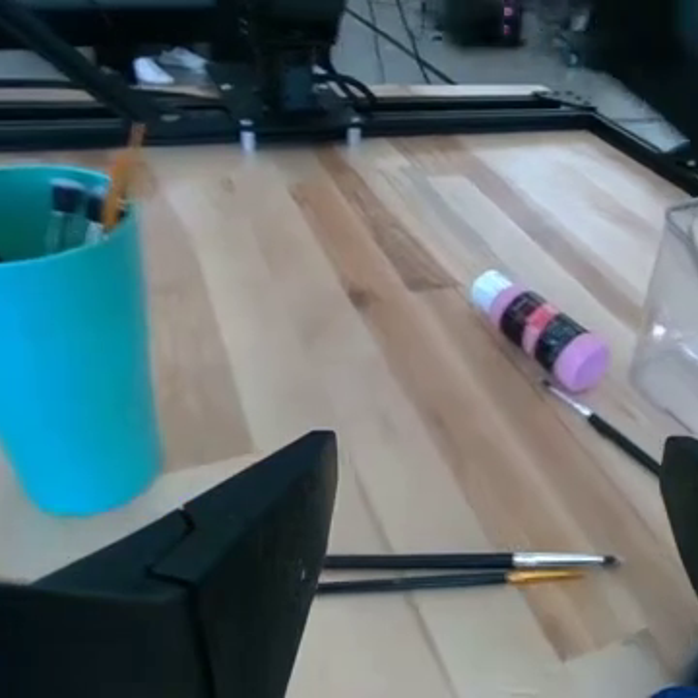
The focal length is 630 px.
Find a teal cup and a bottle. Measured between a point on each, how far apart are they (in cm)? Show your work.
Teal cup: pixel (35, 318), depth ≈ 20.6 cm
Bottle: pixel (569, 349), depth ≈ 36.4 cm
Difference in the image plane ≈ 20.7 cm
Depth difference = 36.4 - 20.6 = 15.8 cm
Straight-line distance = √(difference in the image plane² + depth difference²) = √(20.7² + 15.8²) = 26.0 cm
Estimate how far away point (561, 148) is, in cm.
72.1
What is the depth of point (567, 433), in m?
0.352
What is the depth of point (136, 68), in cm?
80.6
